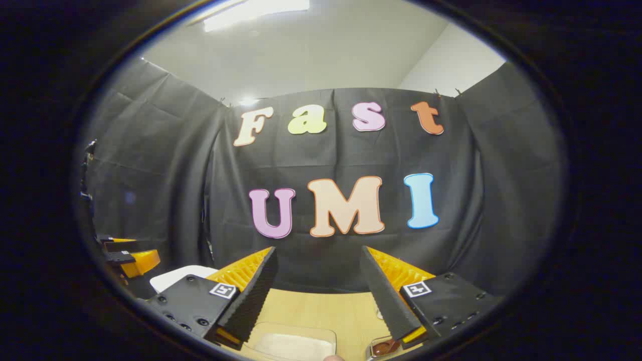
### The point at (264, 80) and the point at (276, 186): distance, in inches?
About 85.4 inches.

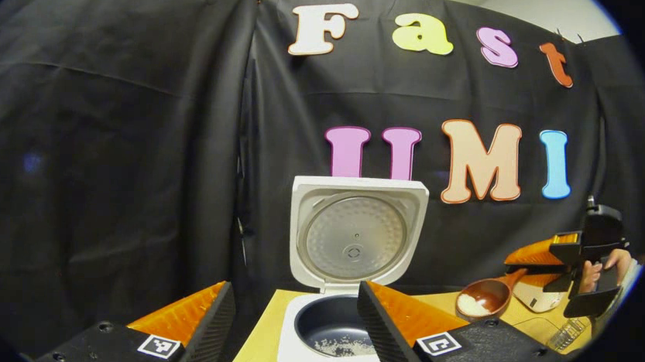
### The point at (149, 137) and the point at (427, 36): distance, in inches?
About 37.0 inches.

